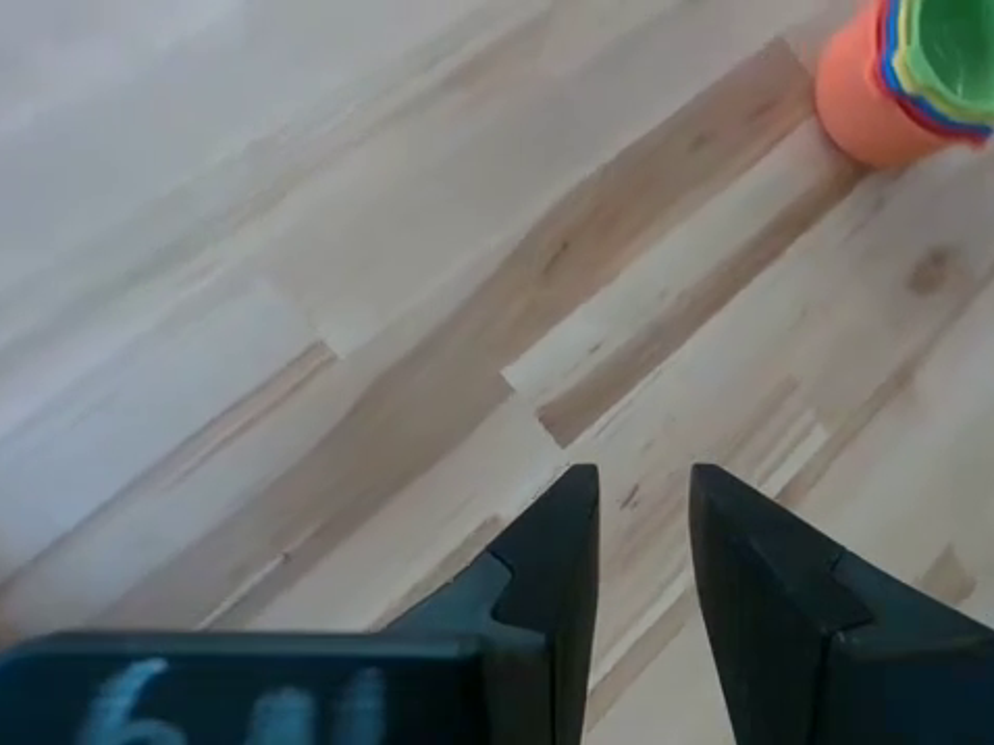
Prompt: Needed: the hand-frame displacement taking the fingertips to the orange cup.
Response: In gripper coordinates, the offset from the fingertips to the orange cup is 4.9 in to the right, 2.4 in up and 9.9 in forward.

